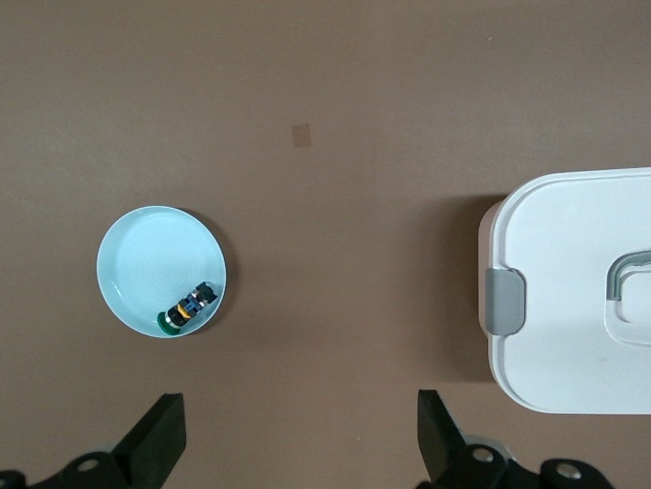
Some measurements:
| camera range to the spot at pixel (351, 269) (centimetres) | 53.7 |
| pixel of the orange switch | orange switch not visible |
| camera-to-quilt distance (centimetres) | no quilt visible |
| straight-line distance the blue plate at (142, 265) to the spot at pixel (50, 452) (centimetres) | 34.6 |
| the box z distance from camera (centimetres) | 37.0 |
